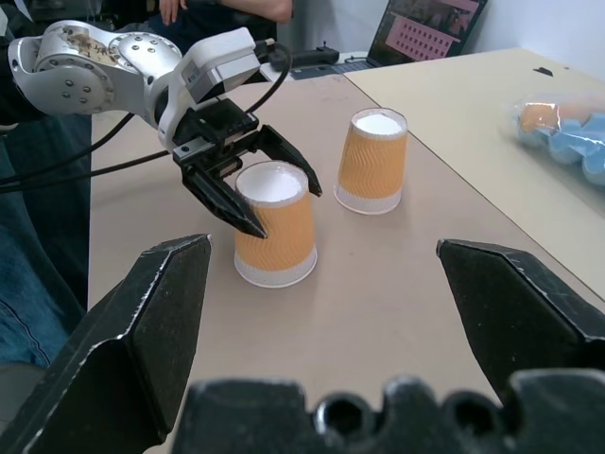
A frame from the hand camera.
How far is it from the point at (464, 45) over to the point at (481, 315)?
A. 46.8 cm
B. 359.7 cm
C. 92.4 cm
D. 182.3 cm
C
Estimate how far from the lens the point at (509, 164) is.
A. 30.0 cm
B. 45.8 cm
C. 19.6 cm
B
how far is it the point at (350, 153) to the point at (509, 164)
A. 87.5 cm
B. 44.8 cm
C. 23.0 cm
C
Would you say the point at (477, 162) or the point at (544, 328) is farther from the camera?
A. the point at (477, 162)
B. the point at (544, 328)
A
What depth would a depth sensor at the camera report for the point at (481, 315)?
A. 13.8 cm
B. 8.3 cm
B
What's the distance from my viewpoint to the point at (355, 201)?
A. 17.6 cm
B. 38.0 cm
B
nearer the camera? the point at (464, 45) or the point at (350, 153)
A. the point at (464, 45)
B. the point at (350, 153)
B
